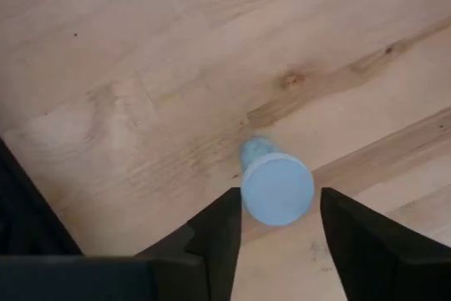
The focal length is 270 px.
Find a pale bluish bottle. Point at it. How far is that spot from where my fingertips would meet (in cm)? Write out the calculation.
Where the fingertips would meet: pixel (279, 200), depth ≈ 11.0 cm
Pale bluish bottle: pixel (277, 184), depth ≈ 8.2 cm
Forward = object depth - fingertip depth = 8.2 - 11.0 = -2.8 cm
Right of the fingertips ≈ -0.3 cm
Down from the fingertips ≈ -1.0 cm
Distance = √(forward² + right² + down²) = √((-2.8)² + (-0.3)² + (-1.0)²) = 3.0 cm
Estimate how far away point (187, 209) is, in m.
0.156
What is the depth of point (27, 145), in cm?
14.4
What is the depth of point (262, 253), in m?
0.158
